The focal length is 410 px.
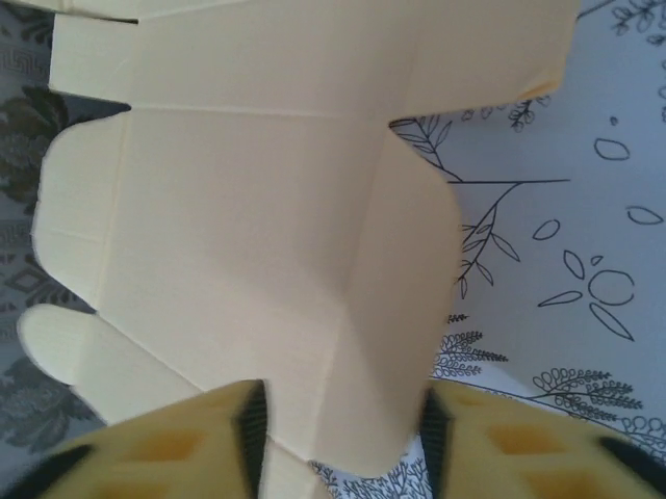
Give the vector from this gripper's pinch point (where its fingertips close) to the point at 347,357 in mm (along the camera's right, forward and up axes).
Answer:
(1, 29, 2)

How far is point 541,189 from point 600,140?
1.5 centimetres

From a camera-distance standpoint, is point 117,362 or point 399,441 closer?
point 399,441

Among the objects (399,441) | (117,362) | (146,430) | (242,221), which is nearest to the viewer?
(146,430)

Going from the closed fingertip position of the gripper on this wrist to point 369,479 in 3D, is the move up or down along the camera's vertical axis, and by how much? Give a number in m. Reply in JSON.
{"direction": "down", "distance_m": 0.038}

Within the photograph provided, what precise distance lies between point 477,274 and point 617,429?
0.044 m

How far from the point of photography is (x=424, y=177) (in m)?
0.109

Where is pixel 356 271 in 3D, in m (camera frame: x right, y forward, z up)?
(0.006, 0.120, -0.006)

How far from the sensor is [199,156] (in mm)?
164

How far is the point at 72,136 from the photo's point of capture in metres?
0.211

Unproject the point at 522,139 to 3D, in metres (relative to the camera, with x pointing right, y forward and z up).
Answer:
(0.044, 0.094, 0.026)

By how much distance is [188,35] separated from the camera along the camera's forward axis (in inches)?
6.51

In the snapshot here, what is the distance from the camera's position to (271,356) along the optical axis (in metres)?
0.141

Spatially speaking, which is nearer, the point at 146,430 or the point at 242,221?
the point at 146,430

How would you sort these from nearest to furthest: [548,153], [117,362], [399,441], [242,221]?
[548,153] → [399,441] → [242,221] → [117,362]

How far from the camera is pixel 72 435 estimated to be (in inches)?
9.92

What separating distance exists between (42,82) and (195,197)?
0.420 feet

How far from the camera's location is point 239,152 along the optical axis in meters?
0.150

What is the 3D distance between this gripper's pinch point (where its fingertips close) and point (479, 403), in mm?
31

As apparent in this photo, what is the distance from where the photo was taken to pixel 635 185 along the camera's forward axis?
0.270 feet

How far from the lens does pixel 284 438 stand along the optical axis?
0.140 m

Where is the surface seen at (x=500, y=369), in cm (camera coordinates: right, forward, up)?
(4.1, 10.1, -3.0)

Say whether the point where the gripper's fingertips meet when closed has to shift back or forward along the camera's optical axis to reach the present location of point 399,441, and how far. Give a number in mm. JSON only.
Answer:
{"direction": "forward", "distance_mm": 19}

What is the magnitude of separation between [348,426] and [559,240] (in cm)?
7.8

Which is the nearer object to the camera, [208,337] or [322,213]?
[322,213]

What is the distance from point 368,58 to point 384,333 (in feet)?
0.255

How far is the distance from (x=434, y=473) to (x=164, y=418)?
0.056 m
